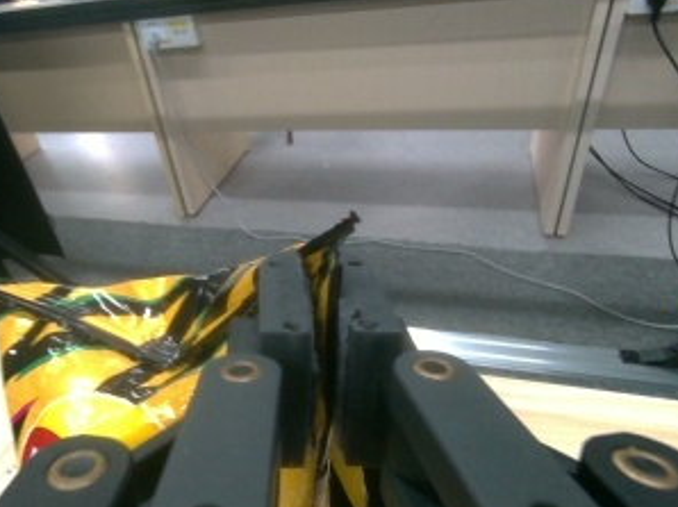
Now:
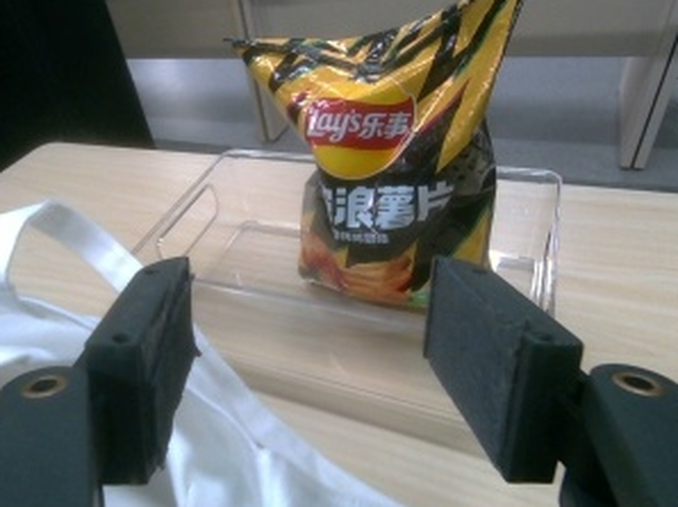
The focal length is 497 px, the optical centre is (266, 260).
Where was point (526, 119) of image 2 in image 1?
[448, 185]
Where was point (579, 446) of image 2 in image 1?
on the gripper
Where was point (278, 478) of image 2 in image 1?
out of view
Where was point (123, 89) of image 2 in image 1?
[15, 175]
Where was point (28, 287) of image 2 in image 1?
out of view
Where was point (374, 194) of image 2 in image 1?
out of view
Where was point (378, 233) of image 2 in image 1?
out of view
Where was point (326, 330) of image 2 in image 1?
out of view
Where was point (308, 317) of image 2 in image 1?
out of view
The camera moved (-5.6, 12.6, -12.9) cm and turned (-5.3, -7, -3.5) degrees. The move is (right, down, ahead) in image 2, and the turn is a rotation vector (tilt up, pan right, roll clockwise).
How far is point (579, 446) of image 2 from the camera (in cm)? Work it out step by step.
In image 1: it moves with the camera, so can't triangulate
Depth ≈ 6.7 cm
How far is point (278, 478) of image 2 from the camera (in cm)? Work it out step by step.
In image 1: out of view, so can't triangulate
Depth ≈ 17.0 cm
